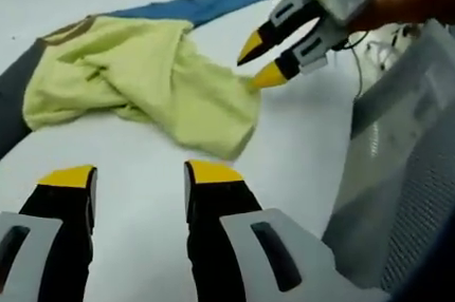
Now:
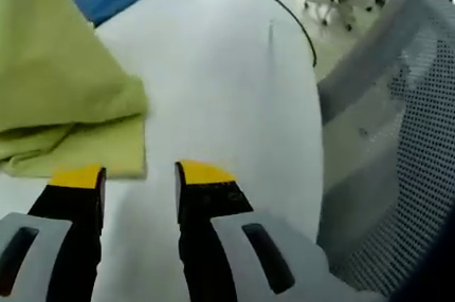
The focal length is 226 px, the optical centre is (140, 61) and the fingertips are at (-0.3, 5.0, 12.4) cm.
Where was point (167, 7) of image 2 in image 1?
[247, 25]
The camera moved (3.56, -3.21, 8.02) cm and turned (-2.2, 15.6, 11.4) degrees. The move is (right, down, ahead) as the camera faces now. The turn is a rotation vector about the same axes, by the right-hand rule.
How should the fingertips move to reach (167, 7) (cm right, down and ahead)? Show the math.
Same point in image 1: (247, 25)
Lens distortion: too large to triangulate
Depth by eye ≈ 34.1 cm
Right of the camera ≈ 4.2 cm
Down from the camera ≈ -8.4 cm
From the fingertips = (right, down, depth) − fingertips = (4.2, -8.4, 34.1) − (-0.3, 5.0, 12.4) = (4.5, -13.4, 21.7) cm
Between the fingers? no
